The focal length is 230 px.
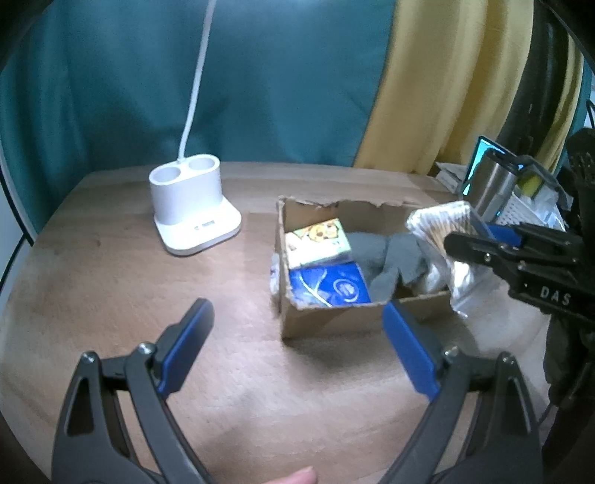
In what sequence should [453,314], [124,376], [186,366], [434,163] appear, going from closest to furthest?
[124,376] → [186,366] → [453,314] → [434,163]

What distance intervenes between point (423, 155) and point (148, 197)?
58.3 centimetres

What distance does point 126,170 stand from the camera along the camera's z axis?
1.143 ft

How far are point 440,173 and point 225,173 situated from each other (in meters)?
0.518

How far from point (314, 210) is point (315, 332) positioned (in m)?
0.117

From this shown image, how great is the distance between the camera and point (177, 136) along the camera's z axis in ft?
1.117

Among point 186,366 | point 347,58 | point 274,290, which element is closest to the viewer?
point 186,366

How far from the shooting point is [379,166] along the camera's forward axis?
474 mm

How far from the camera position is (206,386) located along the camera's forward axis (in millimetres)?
142

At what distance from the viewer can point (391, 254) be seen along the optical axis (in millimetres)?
213

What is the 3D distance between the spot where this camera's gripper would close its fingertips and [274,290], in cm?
6.5

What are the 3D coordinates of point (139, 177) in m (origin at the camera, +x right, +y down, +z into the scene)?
(-0.284, -0.113, 0.332)

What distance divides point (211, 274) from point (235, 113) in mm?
274

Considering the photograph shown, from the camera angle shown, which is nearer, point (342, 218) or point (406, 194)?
point (342, 218)

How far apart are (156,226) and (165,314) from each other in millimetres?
117

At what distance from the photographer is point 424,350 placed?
68 mm

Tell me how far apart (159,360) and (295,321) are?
0.104 metres

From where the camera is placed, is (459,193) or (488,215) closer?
(488,215)

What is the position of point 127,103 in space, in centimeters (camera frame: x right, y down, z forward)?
(-29.2, -23.5, 25.8)

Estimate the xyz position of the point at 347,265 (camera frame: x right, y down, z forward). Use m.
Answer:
(0.049, 0.024, 0.215)

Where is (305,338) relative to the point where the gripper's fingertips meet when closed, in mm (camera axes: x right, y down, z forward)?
(9, 52, 57)

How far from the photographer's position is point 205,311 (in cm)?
9.9

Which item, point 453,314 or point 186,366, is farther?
point 453,314

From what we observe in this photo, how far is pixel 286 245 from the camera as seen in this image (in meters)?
0.227

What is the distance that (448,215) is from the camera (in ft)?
0.483

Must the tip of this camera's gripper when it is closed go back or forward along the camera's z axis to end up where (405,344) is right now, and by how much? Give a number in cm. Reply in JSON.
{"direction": "back", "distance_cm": 4.9}

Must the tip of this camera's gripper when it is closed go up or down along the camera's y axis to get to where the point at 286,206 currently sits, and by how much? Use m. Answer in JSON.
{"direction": "up", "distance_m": 0.067}
